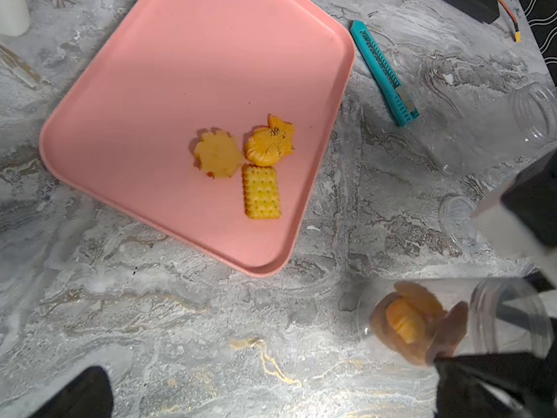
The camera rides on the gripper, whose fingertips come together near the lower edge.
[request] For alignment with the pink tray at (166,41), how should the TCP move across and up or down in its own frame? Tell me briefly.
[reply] Shift 10.5 cm left and 6.5 cm up.
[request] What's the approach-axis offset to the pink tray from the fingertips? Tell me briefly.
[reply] Roughly 29.0 cm.
